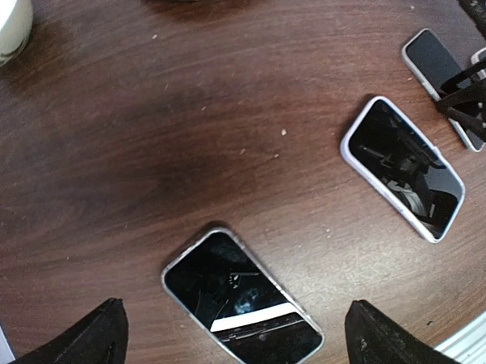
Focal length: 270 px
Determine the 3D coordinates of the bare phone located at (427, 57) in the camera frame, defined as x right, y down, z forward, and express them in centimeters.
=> 21.7, -13.6, 23.4
